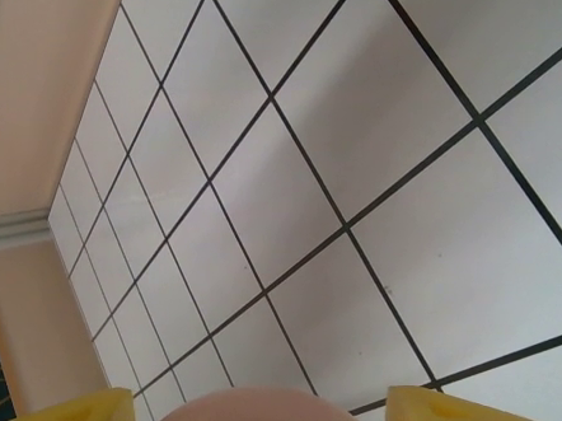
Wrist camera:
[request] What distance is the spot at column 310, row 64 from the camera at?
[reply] around 11.9 in
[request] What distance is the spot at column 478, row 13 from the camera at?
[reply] around 8.9 in
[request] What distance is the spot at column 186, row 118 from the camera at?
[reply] around 16.2 in
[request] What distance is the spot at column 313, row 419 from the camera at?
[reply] around 3.2 in
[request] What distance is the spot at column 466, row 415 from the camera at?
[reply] around 3.0 in
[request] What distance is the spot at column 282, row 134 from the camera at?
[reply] around 13.0 in
